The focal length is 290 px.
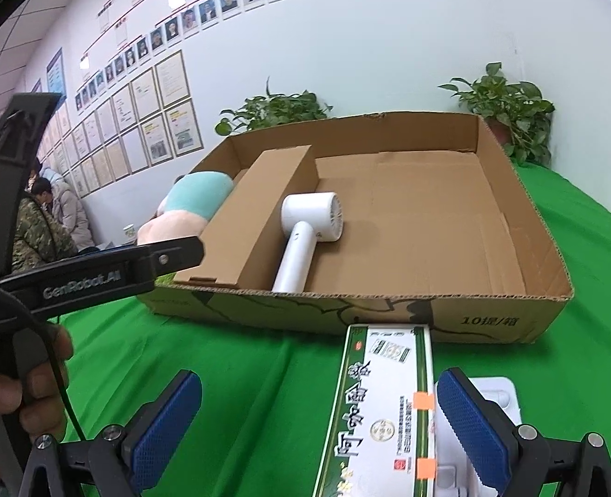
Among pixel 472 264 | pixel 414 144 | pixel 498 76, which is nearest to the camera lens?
pixel 472 264

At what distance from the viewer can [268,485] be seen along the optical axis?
13.5 cm

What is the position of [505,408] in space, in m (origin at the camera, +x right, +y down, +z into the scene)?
(0.130, 0.098, 0.128)

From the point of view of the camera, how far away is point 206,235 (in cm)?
29.1

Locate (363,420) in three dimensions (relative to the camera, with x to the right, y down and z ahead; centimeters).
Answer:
(3.1, 9.3, 13.2)

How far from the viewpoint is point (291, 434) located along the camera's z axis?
6.62 inches

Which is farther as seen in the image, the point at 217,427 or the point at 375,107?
the point at 375,107

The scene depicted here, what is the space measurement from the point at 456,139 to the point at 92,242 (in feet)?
8.977

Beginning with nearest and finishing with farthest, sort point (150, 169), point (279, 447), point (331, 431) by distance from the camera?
point (331, 431)
point (279, 447)
point (150, 169)

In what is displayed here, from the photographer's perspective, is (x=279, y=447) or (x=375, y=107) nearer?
(x=279, y=447)

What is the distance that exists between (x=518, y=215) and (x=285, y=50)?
1255 millimetres

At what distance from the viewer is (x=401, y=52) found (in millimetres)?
935

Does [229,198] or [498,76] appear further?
[498,76]

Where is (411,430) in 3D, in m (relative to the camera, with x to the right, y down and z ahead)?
(0.056, 0.094, 0.120)

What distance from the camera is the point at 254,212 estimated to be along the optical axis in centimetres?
30.0

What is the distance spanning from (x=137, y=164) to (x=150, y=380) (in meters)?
1.865

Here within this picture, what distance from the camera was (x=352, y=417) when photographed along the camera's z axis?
0.443 ft

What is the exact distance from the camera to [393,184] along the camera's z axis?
37.7cm

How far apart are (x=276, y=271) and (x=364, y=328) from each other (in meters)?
0.121

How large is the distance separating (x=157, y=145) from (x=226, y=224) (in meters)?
1.617

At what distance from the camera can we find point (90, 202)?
6.490ft

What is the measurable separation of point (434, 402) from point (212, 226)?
10.59 inches

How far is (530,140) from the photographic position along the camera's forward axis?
0.684 metres
